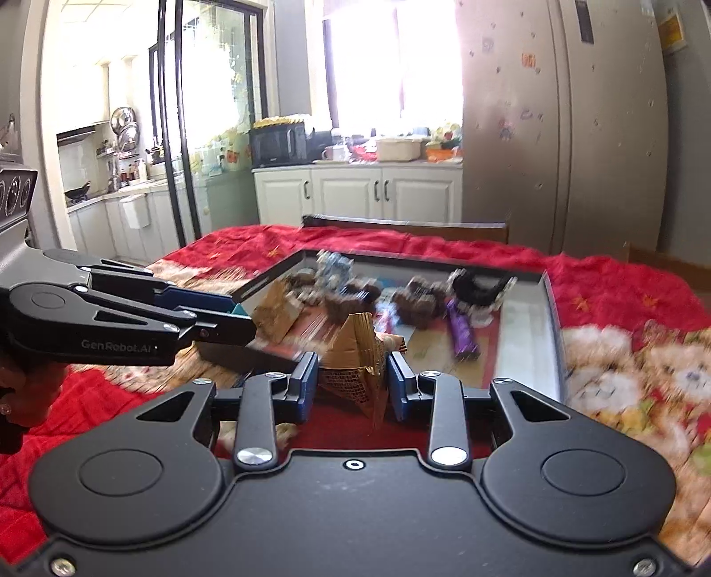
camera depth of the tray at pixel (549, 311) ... 0.28 m
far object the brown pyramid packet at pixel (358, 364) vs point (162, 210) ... point (162, 210)
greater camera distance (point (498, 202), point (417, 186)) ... point (417, 186)
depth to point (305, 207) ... 2.00 m
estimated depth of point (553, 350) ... 0.23 m
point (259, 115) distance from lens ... 2.15 m
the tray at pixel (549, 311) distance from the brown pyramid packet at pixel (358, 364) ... 0.23 m
